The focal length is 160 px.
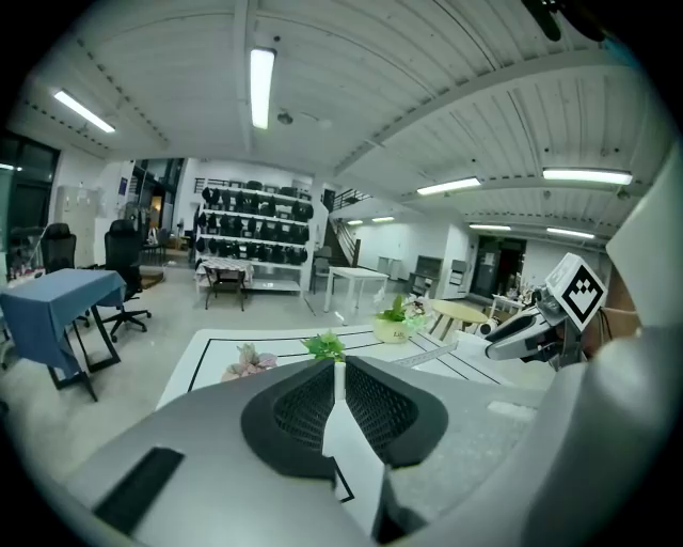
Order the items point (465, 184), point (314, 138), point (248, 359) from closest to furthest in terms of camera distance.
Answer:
point (248, 359) → point (465, 184) → point (314, 138)

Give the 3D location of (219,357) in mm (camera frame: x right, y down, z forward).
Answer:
(-279, 190, 301)

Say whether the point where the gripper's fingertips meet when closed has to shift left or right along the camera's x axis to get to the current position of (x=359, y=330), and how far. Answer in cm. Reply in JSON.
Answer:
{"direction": "right", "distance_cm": 6.4}

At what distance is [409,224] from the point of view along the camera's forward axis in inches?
201.93

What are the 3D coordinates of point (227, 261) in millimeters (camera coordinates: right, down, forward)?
(-1790, -240, 2288)

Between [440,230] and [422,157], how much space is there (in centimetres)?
264.6

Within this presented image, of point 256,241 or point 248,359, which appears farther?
point 256,241

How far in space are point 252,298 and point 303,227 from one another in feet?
5.337

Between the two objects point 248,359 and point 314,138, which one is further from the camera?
point 314,138

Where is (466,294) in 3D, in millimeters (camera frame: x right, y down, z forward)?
(4867, 697, 5195)

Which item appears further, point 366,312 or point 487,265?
point 487,265

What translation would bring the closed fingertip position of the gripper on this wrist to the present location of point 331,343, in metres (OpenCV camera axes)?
(-0.025, 0.095, 0.228)

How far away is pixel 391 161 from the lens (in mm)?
2663

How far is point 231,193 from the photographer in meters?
2.298

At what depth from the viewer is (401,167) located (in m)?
2.762

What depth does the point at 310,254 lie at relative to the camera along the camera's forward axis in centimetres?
344.7

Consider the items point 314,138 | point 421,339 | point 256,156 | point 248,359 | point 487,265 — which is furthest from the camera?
point 487,265

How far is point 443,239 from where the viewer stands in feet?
13.793

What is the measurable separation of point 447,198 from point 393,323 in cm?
457.2

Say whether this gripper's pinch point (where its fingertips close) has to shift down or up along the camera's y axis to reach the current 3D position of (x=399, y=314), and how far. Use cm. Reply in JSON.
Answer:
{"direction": "down", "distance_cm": 6.7}

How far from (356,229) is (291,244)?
4564 millimetres

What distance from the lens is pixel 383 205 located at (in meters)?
5.028

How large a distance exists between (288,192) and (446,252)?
444.0cm

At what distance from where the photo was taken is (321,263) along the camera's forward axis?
388.0cm

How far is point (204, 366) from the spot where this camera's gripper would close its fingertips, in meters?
0.363

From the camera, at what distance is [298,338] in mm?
460

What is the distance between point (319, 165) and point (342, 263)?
144.15 inches
